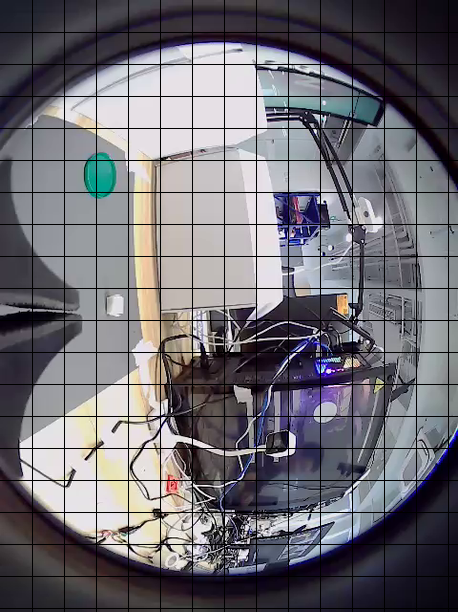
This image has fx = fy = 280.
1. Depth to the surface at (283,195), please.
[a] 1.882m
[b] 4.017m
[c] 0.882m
b
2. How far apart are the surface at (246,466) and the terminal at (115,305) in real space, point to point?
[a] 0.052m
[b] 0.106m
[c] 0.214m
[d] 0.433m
d
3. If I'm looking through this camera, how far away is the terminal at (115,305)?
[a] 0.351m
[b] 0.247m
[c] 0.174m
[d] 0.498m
a
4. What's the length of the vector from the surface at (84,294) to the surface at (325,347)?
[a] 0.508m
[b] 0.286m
a
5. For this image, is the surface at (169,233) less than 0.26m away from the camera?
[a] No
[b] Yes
a
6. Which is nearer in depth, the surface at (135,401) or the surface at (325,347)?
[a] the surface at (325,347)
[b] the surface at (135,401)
b
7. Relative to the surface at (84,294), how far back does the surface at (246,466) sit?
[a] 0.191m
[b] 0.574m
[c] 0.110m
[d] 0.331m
a
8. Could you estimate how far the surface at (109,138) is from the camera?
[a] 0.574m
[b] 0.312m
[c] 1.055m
b
